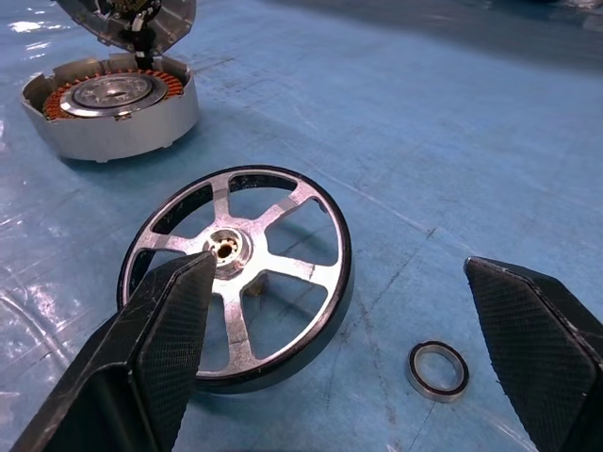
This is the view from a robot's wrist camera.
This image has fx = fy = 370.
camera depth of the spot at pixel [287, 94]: 284 mm
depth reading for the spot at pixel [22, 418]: 119 mm
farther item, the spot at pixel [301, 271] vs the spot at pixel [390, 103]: the spot at pixel [390, 103]
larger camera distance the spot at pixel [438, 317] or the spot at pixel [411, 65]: the spot at pixel [411, 65]
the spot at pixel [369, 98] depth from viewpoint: 279 mm
